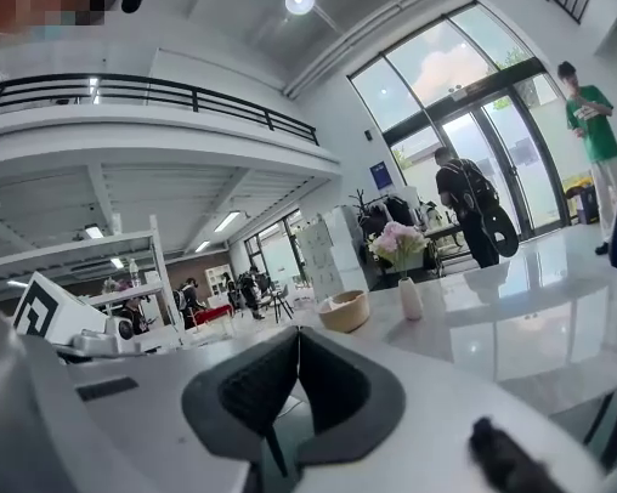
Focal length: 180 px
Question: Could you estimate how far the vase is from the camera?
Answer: 0.51 m

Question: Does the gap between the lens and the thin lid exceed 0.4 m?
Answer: not in the image

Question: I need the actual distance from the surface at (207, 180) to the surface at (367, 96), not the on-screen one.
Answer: 3.77 m

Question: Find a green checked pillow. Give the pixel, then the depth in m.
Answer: no green checked pillow visible

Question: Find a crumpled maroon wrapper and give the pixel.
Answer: crumpled maroon wrapper not found

